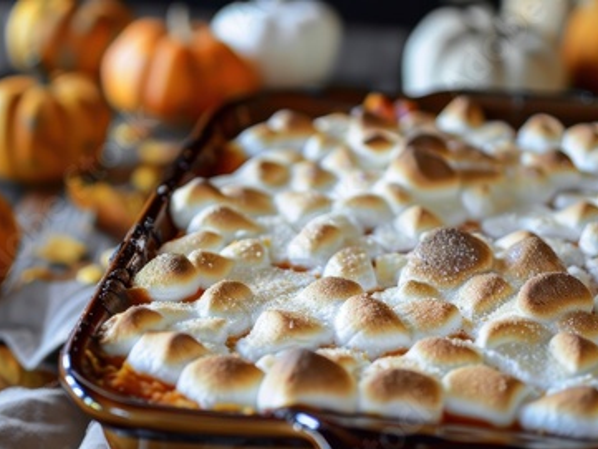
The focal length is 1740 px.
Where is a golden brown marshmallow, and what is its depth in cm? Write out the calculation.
Pixel: (307, 383)
Edges: (264, 380), (356, 390)
Apparent size = √((356 - 264)² + (390 - 380)²) = 93 px
Actual size ≈ 3.2 cm
Distance = focal length · actual size / apparent size = 1740 · 3.2 / 93 = 59.9 cm
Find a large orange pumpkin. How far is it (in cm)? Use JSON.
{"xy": [37, 126], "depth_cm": 88.8}
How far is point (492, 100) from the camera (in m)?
0.815
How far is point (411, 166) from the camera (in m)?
0.731
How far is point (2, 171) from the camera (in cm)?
89.6
